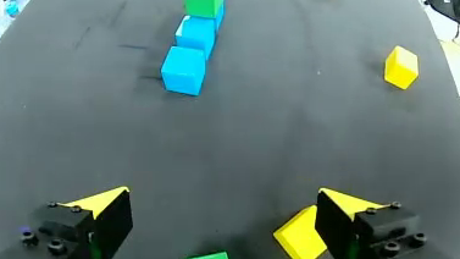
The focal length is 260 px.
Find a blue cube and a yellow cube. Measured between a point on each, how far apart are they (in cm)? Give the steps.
Blue cube: pixel (182, 67), depth ≈ 21.4 cm
Yellow cube: pixel (402, 69), depth ≈ 22.1 cm
Difference across the image ≈ 22.3 cm
Depth difference = 22.1 - 21.4 = 0.7 cm
Total distance = √(difference across the image² + depth difference²) = √(22.3² + 0.7²) = 22.3 cm
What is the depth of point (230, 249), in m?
0.166
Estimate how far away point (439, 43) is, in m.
0.286
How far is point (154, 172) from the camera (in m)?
0.196
